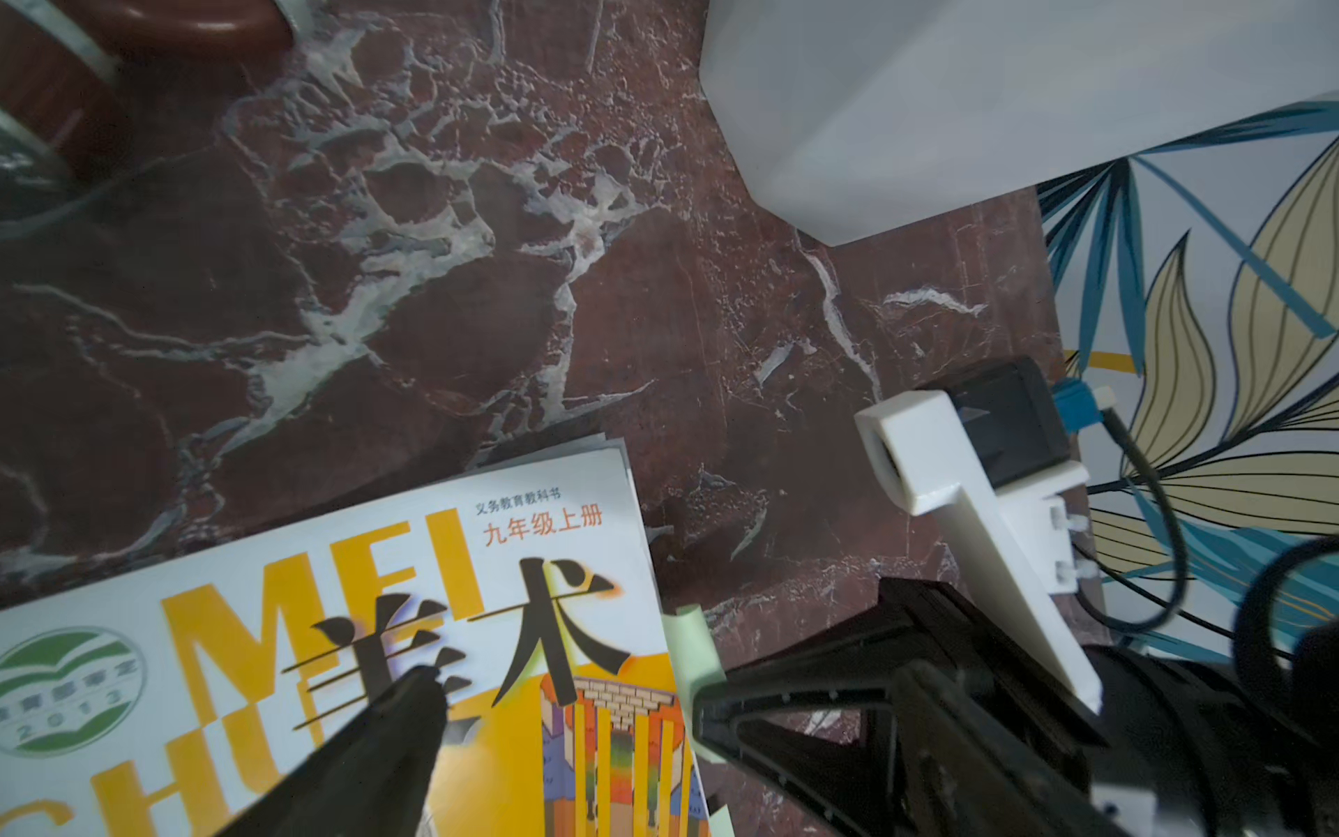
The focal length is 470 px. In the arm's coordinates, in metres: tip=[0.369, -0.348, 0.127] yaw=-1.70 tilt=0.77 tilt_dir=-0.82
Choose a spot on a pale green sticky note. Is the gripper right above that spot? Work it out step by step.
Pale green sticky note: at (694, 658)
Going straight down, the gripper lands at: (556, 597)
Gap right in the picture ≈ 0.044 m
Gap up in the picture ≈ -0.021 m
Picture right, in the arm's axes = (cos(yaw), sin(yaw)) = (cos(-1.70), sin(-1.70)) = (-0.129, -0.992)
Picture up, in the arm's axes = (-sin(yaw), cos(yaw)) = (0.992, -0.129)
Move = gap right × picture right + gap up × picture up = 0.044 × (-0.129, -0.992) + (-0.021) × (0.992, -0.129) = (-0.027, -0.041) m
Goal = tip + move = (0.369, -0.348) + (-0.027, -0.041) = (0.342, -0.389) m
Distance to move = √((-0.027)² + (-0.041)²) = 0.049 m
Lined up (within 0.02 m)? 0.049 ≥ 0.02, so no
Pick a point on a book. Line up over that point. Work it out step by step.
Book: at (183, 675)
Going straight down, the gripper lands at: (556, 597)
Gap right in the picture ≈ -0.095 m
Gap up in the picture ≈ -0.013 m
Picture right, in the arm's axes = (cos(yaw), sin(yaw)) = (cos(-1.70), sin(-1.70)) = (-0.129, -0.992)
Picture up, in the arm's axes = (-sin(yaw), cos(yaw)) = (0.992, -0.129)
Move = gap right × picture right + gap up × picture up = -0.095 × (-0.129, -0.992) + (-0.013) × (0.992, -0.129) = (-0.001, 0.096) m
Goal = tip + move = (0.369, -0.348) + (-0.001, 0.096) = (0.368, -0.252) m
Distance to move = √((-0.001)² + 0.096²) = 0.096 m
Lined up before moving (within 0.02 m)? 0.096 ≥ 0.02, so no
